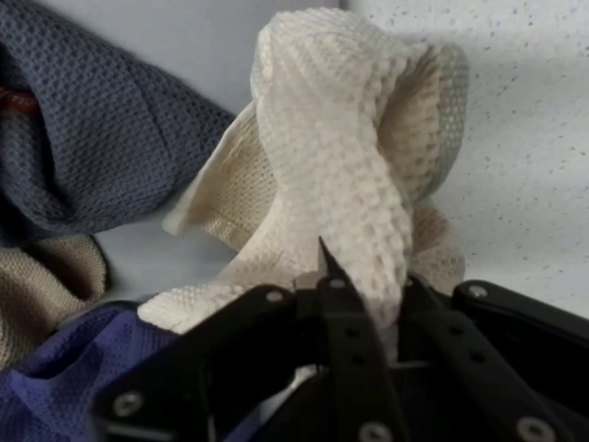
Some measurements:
Q1. checking depth order, the cream cloth seen at column 333, row 141 or the surface at column 49, row 285 nearer the camera? Tell me briefly.
A1. It looks like the cream cloth seen at column 333, row 141 is nearer.

Q2. distance from the surface at column 394, row 279 to the cream cloth seen at column 333, row 141? Use cm. Tell me briefly.
A2. 4.6 centimeters

Q3. I'm trying to figure out if the surface at column 49, row 53 or the surface at column 394, row 279 is closer to the camera. Which? Tell me briefly.
A3. The closer one is the surface at column 394, row 279.

Q4. Kindly provide the distance between the surface at column 49, row 53 and the surface at column 49, row 285. Use cm. Tell me briefly.
A4. It's about 16.0 centimeters.

Q5. I want to know how far the surface at column 133, row 282 is from the camera. Use cm. Tell me briefly.
A5. It's roughly 34.3 centimeters from the lens.

Q6. Estimate depth: the surface at column 202, row 70. Use cm. Tell me briefly.
A6. Around 26.6 centimeters.

